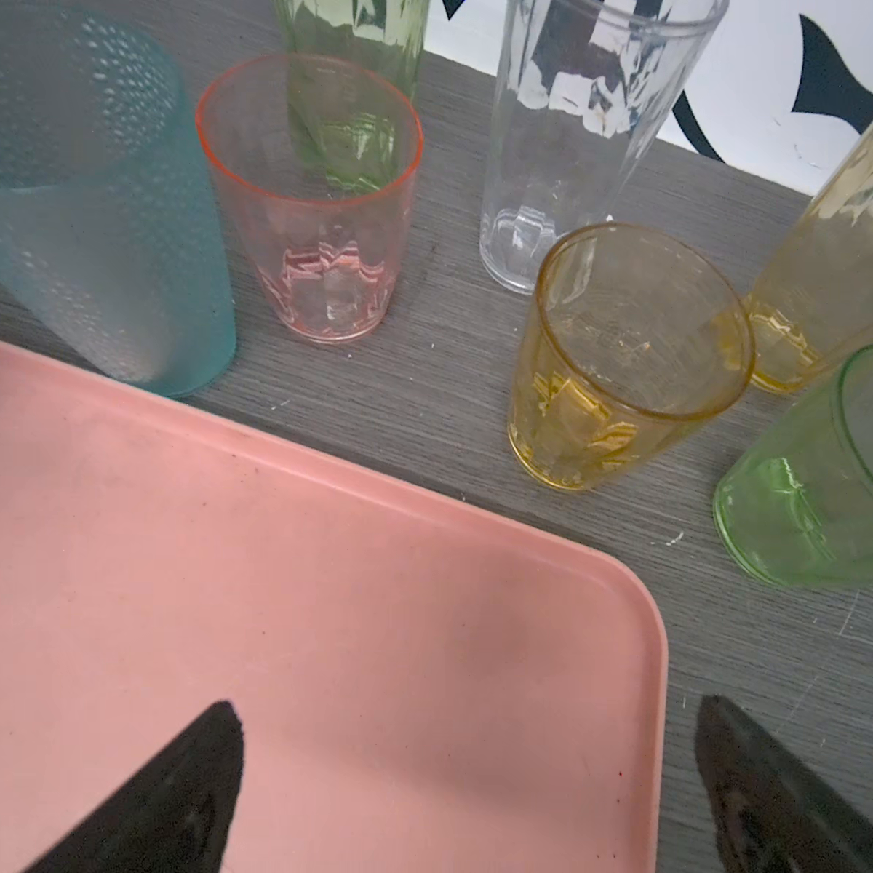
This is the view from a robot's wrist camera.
**Question:** Hey, can you tell me whether the gripper is to the left of the short green tumbler seen at (810, 511)?
**Answer:** Yes

**Question:** Is the salmon-pink rectangular tray seen at (131, 561) located at a straight-line distance of at most 33 cm from the gripper's fingertips?
**Answer:** Yes

**Question:** Which sideways direction should the gripper take to stay clear of the frosted teal tumbler seen at (19, 110)?
**Answer:** Right

**Question:** Would advancing the gripper 20 cm along its pointing direction carry the fingertips beyond the point level with the frosted teal tumbler seen at (19, 110)?
**Answer:** Yes

